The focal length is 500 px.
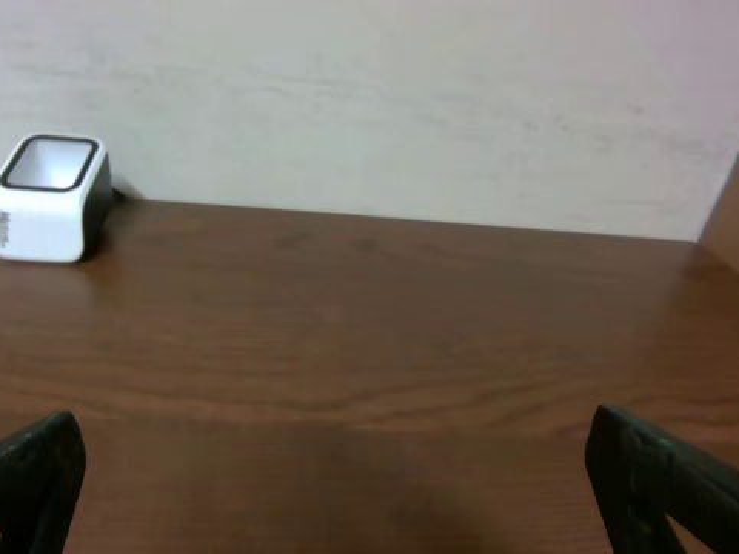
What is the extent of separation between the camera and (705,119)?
1.954 ft

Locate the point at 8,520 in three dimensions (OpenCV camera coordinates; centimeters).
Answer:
(-5.3, 3.6, 6.9)

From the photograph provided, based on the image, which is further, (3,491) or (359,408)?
(359,408)

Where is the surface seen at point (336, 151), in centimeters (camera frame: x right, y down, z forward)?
(-3.8, -14.2, 56.3)

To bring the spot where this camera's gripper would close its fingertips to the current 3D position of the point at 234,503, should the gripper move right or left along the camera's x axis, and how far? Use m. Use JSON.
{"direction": "left", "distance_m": 0.063}

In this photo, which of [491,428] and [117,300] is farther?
[117,300]

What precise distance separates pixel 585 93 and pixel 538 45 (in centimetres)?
7.9

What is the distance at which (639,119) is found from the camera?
58.7 centimetres

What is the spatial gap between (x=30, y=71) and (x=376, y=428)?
49.9 cm

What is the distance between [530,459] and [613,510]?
0.244 metres

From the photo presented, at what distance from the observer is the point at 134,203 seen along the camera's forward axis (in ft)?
1.814

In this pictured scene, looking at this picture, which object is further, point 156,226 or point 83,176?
point 156,226

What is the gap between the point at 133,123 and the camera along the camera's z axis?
1.713 ft

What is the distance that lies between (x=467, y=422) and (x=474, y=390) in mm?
34

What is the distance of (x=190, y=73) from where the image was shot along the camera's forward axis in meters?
0.504

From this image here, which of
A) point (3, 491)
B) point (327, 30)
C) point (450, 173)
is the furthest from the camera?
point (450, 173)

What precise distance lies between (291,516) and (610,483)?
20.6 centimetres

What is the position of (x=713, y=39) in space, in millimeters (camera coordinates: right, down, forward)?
(361, -251, 553)

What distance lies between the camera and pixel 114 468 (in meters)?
0.265

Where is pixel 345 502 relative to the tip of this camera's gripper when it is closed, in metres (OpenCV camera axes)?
(-0.005, 0.088, 0.177)

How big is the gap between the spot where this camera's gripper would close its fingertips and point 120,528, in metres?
0.204

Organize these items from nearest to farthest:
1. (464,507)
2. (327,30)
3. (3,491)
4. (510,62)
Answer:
(3,491)
(464,507)
(327,30)
(510,62)

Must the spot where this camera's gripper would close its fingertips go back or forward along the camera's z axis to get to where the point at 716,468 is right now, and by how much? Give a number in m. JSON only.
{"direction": "back", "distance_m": 0.021}

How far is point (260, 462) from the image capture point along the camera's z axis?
0.284 m

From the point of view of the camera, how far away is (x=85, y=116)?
1.678 ft

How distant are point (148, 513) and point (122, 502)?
0.016 m

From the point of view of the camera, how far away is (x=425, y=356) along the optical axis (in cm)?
39.1
